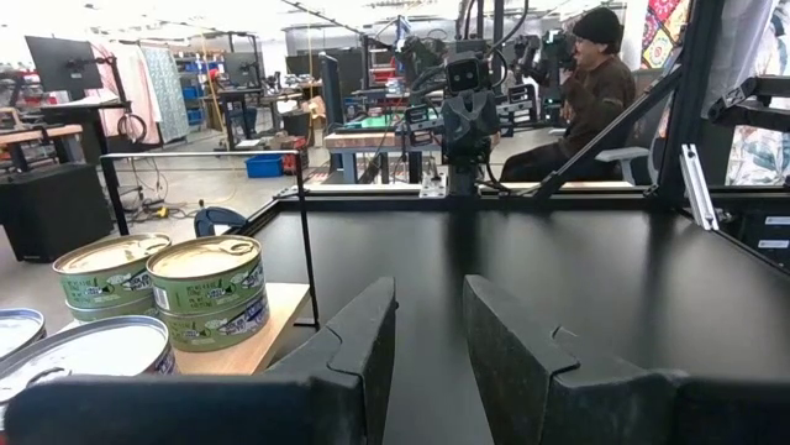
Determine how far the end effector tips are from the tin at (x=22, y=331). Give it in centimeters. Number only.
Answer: 27.5
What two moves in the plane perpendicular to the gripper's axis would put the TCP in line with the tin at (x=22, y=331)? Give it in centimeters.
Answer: 23.8 left, 8.7 down
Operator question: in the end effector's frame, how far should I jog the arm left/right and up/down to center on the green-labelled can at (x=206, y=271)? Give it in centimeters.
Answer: 15.8 left, 8.2 down
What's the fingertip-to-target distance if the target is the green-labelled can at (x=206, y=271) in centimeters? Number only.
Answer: 25.2
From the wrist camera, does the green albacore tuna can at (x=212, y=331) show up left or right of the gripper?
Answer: left
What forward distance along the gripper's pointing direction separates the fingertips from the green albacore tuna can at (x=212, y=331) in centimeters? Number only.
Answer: 16.6
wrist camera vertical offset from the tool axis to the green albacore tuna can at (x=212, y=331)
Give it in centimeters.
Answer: 12.7 down
